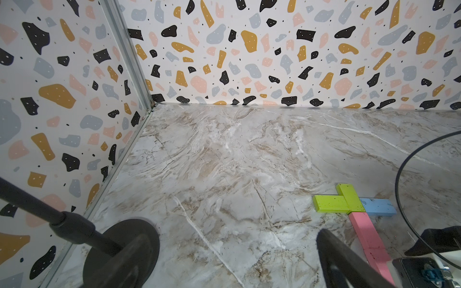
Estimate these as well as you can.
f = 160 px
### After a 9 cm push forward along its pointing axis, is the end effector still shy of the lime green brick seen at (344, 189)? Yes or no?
Yes

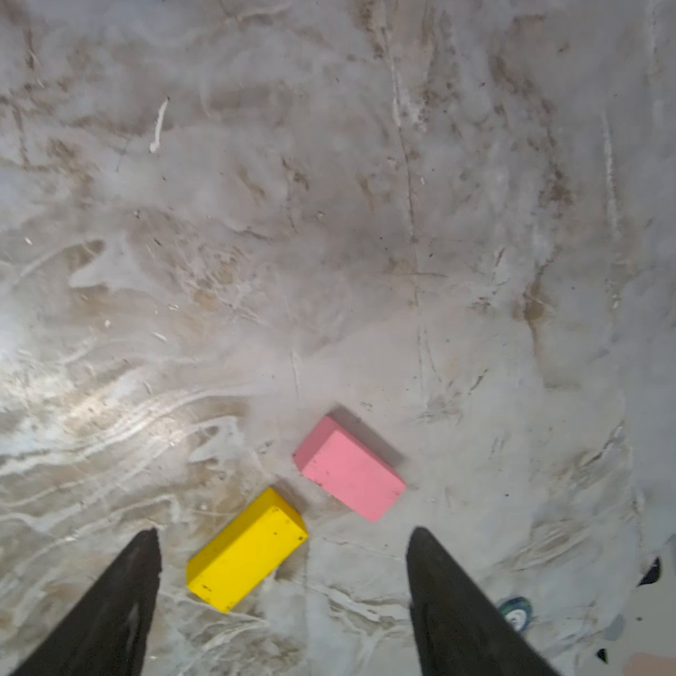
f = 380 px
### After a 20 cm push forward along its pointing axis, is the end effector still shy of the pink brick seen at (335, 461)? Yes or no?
No

